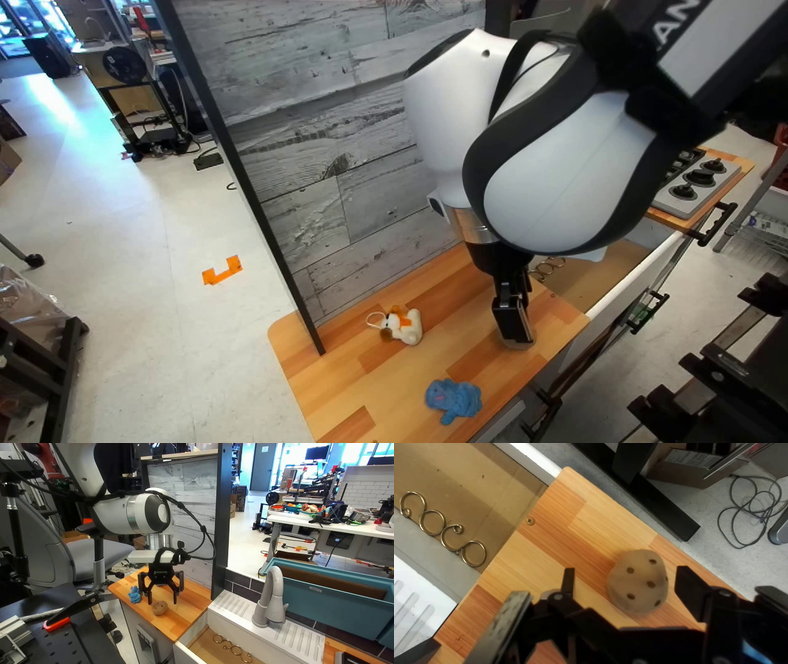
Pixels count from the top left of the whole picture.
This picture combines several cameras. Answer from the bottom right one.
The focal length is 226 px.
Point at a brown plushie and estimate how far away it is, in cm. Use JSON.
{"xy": [640, 579], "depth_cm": 19.8}
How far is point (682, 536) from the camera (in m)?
0.81
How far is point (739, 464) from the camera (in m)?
0.64
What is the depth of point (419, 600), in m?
0.21
